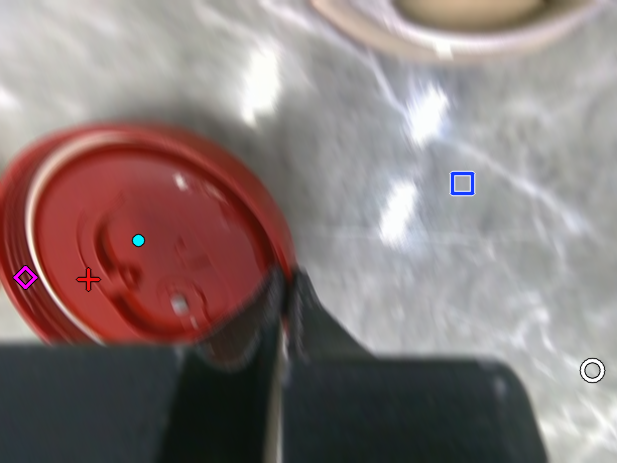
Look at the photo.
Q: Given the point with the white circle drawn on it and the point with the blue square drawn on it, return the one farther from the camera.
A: point with the white circle drawn on it
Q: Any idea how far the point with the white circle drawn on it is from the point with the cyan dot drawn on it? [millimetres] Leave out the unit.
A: 231
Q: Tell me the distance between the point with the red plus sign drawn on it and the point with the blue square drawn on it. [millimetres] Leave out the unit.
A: 161
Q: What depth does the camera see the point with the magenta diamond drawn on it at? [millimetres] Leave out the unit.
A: 161
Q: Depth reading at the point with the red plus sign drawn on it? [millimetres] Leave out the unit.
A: 163
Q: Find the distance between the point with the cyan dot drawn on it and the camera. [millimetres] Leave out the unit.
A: 155
